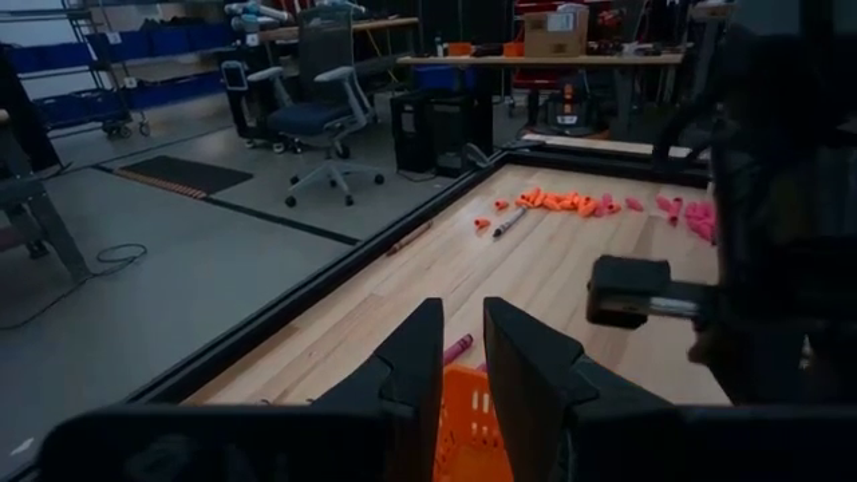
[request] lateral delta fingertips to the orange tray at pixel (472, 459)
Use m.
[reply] right 0.015 m
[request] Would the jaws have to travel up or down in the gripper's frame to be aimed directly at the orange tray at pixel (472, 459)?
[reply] down
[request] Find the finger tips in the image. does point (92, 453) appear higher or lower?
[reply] lower
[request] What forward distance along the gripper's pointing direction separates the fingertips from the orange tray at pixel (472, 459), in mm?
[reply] about 111 mm
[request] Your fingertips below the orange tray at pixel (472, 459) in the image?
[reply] no
